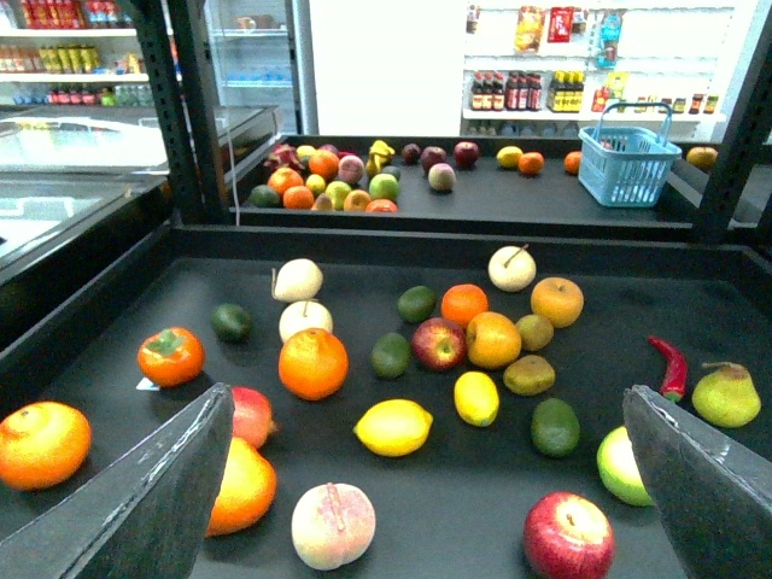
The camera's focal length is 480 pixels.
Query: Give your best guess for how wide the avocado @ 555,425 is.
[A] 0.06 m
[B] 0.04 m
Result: A
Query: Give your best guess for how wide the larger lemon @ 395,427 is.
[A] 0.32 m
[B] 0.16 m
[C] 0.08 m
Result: C
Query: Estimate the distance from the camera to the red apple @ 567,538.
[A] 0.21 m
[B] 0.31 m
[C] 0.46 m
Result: C
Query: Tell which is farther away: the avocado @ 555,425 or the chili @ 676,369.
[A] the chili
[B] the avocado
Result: A
